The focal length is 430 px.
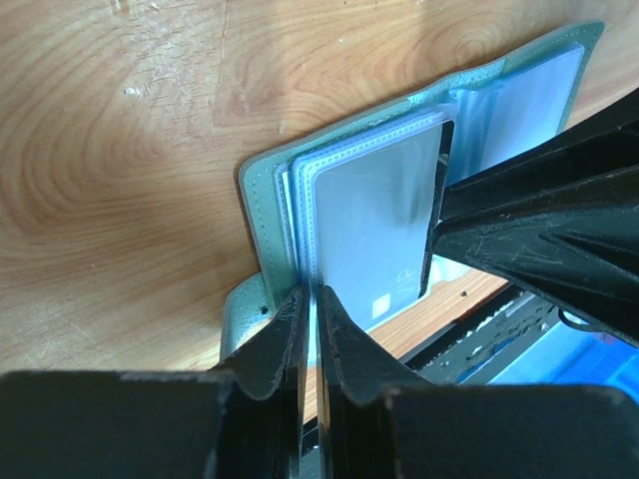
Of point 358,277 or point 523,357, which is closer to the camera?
point 358,277

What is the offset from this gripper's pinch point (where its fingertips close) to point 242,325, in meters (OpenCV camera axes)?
(-0.022, 0.009, -0.011)

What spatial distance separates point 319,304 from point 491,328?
23.7 centimetres

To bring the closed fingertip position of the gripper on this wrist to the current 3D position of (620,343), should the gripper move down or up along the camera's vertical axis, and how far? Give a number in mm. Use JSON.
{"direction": "down", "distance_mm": 154}

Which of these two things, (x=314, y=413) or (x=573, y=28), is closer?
(x=573, y=28)

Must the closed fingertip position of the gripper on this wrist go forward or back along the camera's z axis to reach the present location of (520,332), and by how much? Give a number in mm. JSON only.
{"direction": "forward", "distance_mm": 224}

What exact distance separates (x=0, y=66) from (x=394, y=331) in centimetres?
19.5

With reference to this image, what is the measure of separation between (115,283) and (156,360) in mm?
35

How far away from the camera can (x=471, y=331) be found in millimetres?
304

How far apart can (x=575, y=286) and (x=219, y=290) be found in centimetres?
12.1

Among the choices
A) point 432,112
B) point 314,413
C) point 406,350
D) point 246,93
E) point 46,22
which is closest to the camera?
point 46,22

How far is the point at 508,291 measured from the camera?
32.3 cm

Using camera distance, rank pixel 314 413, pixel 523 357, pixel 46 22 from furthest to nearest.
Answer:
pixel 523 357 > pixel 314 413 > pixel 46 22

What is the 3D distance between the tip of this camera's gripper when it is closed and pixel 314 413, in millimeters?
100

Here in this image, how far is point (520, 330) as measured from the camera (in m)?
0.37

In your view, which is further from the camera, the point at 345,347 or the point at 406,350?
the point at 406,350

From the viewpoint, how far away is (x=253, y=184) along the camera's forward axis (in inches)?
4.53

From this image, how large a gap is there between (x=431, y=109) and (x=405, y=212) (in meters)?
0.04

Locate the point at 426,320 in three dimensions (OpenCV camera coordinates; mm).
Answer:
(60, 46, 242)

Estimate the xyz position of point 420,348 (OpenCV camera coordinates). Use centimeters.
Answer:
(6.6, 7.1, 28.0)

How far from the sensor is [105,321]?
11.3 cm

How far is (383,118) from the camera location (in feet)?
0.43

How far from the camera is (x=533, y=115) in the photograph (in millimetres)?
176

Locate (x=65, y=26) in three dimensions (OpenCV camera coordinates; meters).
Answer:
(-0.045, -0.037, 0.075)

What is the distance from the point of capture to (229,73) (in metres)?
0.10

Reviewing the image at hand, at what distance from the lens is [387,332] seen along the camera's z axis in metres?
0.22

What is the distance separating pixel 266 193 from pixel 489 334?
27.2 centimetres
